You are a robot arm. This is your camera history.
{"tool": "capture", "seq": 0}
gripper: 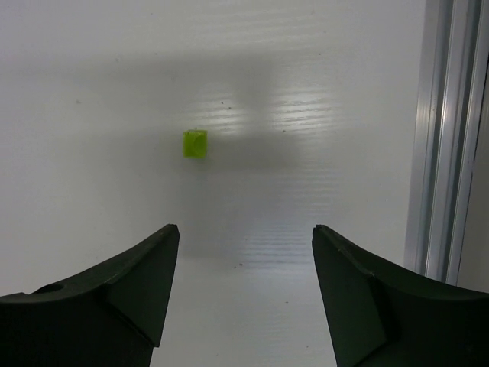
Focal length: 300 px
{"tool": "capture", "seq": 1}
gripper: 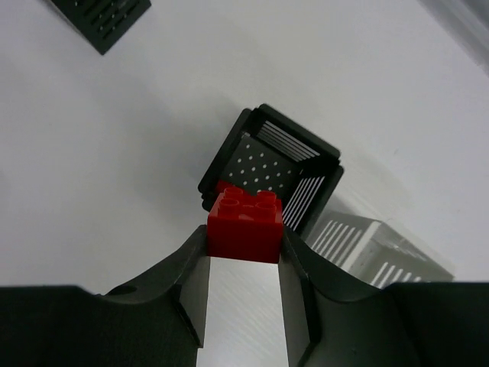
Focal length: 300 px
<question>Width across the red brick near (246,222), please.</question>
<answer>31 millimetres</answer>
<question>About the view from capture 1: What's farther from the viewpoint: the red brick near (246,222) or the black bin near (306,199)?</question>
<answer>the black bin</answer>
